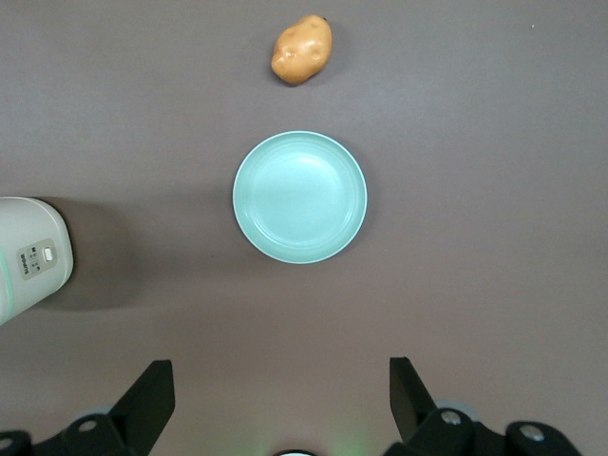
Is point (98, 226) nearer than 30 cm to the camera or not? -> no
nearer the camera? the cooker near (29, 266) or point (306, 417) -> the cooker near (29, 266)
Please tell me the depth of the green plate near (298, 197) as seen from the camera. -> 55.8 cm
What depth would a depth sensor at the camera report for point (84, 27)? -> 51.8 cm
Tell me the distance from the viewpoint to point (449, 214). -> 57.0 cm
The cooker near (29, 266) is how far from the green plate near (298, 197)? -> 37.8 cm
